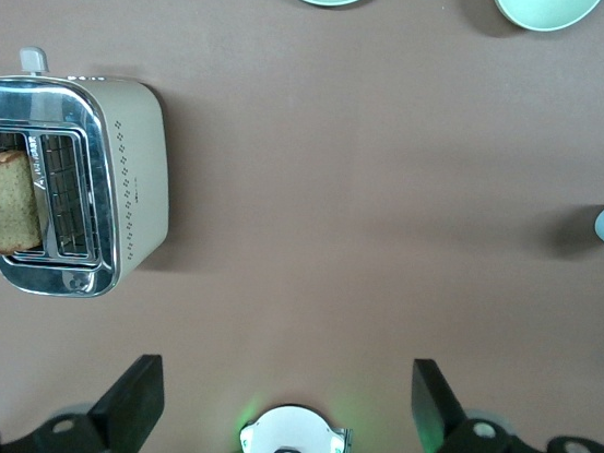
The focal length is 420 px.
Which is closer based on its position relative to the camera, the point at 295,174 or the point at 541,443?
the point at 295,174

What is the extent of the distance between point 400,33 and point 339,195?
23.7cm

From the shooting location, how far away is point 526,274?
644 millimetres

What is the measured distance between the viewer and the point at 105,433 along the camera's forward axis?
4.54 inches

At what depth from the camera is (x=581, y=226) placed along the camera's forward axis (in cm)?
61.4

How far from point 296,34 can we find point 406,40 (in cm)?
14.8

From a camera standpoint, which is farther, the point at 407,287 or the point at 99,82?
the point at 407,287

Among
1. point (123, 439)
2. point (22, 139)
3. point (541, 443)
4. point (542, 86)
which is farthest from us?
point (541, 443)

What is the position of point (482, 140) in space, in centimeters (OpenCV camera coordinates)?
(25.5, -12.2, 58.7)

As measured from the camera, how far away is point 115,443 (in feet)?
0.39

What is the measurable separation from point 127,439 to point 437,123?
22.01 inches

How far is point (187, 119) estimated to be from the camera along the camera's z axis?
0.61 meters

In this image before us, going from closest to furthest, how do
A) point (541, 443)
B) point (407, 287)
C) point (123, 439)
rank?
point (123, 439) → point (407, 287) → point (541, 443)

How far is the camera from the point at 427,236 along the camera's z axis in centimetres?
63.8

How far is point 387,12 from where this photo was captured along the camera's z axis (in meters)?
0.55

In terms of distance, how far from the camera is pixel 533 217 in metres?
0.61

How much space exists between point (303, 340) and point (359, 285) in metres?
0.14

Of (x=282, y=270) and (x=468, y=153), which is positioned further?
(x=282, y=270)

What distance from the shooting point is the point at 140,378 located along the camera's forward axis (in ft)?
0.44

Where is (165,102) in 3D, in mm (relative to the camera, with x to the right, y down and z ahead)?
(-194, -178, 606)

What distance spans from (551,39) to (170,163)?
0.55m

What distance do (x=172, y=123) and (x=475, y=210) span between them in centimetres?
46.2

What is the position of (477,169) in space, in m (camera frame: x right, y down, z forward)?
(0.254, -0.082, 0.600)
